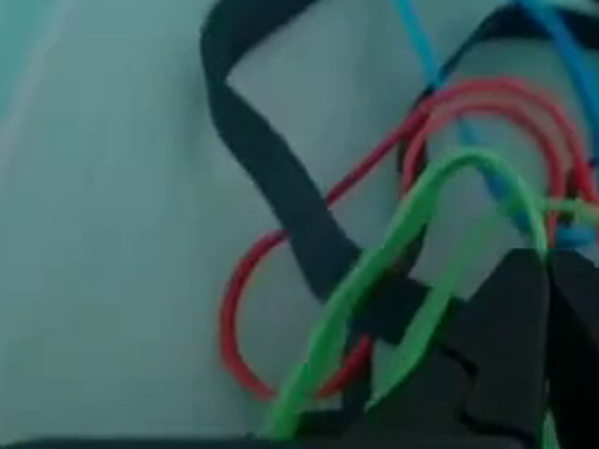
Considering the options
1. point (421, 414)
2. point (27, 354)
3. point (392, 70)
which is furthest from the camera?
point (392, 70)

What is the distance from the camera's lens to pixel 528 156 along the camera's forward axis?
17.1 centimetres

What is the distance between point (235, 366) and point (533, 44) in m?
0.10

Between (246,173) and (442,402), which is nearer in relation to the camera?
(442,402)

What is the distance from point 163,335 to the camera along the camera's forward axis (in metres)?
0.15

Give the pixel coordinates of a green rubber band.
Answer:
(457, 194)

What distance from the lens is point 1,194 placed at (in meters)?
0.15

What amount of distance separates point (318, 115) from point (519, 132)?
4.6 centimetres

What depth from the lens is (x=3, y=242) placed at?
153 millimetres

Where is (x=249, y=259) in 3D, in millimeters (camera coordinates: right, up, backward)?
(-9, -6, -158)

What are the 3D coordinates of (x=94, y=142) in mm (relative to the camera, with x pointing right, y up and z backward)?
(-38, 16, -160)

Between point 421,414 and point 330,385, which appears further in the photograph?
point 330,385

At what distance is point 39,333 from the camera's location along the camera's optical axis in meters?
0.15

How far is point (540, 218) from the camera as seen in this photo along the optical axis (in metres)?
0.15

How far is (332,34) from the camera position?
175 mm

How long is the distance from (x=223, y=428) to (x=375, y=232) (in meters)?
0.05

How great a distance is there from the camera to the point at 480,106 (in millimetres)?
169
